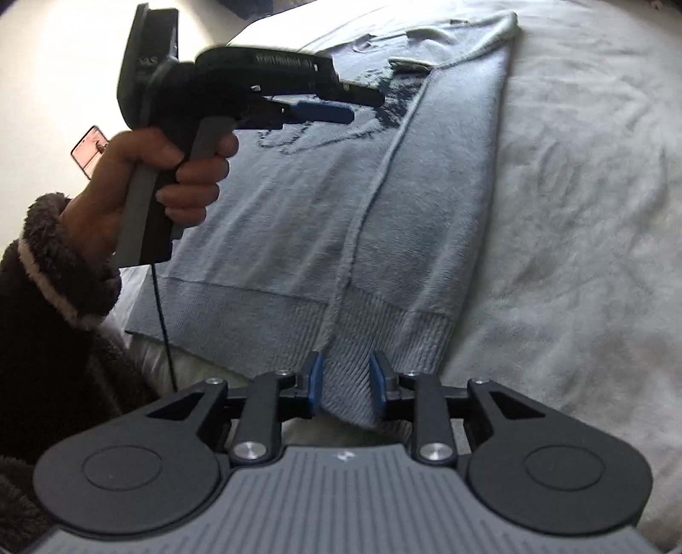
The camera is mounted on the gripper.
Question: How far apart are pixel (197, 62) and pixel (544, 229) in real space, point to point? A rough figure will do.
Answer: 21 cm

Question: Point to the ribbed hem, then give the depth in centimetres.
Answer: (375, 324), 16 cm

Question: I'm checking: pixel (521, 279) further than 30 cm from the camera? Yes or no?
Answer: no

